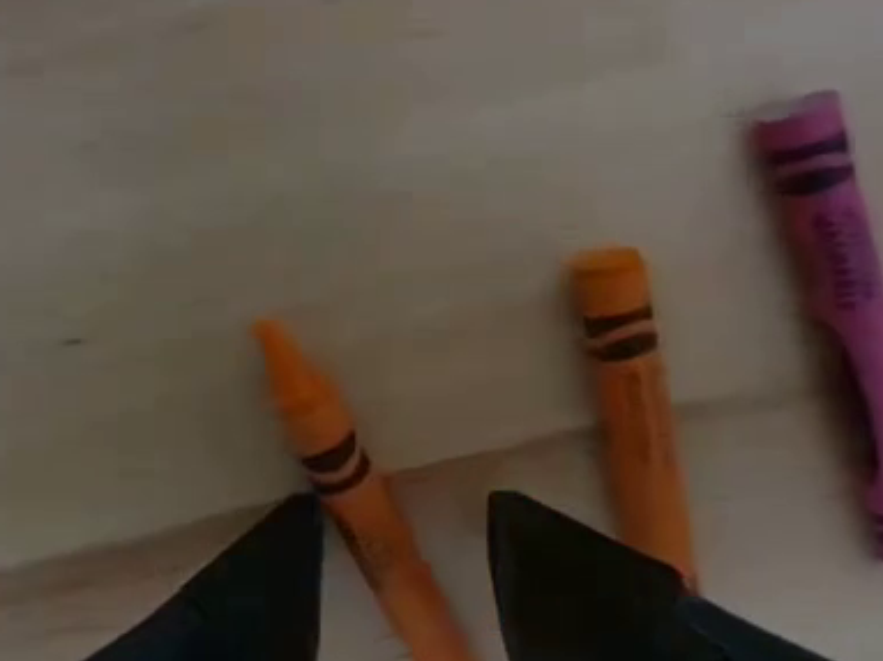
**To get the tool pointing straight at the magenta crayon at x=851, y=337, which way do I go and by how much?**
2.3 inches right / 1.1 inches up

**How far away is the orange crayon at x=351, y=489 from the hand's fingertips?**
0.5 inches

